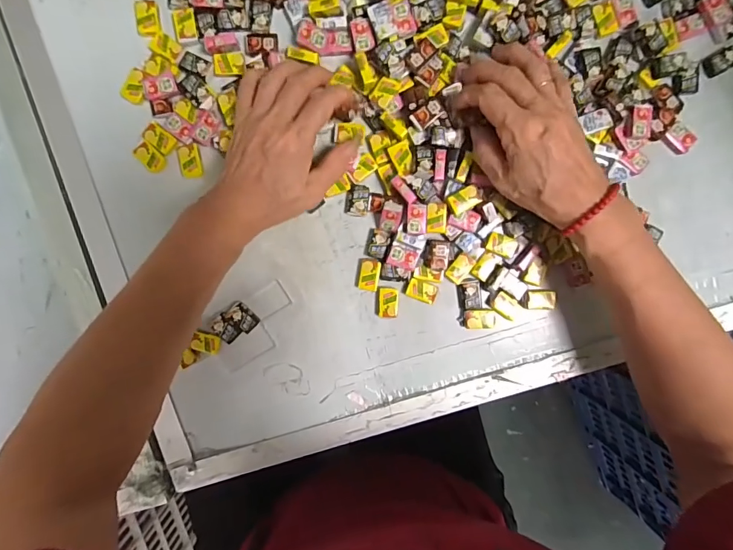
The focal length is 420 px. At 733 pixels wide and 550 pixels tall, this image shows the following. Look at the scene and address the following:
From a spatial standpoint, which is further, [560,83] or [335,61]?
[335,61]

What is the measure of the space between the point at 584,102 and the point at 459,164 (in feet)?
0.381

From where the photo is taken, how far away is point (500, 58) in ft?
1.073

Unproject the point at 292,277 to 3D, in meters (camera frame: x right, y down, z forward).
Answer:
(-0.066, 0.002, 0.375)

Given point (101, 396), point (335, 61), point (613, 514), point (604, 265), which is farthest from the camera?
point (613, 514)

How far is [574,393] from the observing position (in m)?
1.099

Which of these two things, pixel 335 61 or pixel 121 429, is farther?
pixel 335 61

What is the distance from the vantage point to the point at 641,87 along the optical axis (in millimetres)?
349

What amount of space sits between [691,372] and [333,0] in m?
0.377

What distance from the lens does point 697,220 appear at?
14.76 inches

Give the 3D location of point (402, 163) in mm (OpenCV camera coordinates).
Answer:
(30, -93, 348)

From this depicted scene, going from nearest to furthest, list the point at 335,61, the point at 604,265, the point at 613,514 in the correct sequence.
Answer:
the point at 604,265, the point at 335,61, the point at 613,514

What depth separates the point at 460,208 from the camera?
34.4 centimetres

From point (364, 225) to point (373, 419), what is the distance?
0.178 meters

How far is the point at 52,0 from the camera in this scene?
0.355m

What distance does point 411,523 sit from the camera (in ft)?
1.013

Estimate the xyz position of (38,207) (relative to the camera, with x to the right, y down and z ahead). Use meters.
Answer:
(-0.292, -0.061, 0.375)

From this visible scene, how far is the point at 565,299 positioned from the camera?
37.5 cm

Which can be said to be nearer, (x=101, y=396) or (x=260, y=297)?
(x=101, y=396)

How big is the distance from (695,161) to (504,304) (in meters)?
0.208

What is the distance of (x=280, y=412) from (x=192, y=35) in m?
0.335

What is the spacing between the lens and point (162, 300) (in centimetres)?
27.3

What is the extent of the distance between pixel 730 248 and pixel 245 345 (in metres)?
0.448
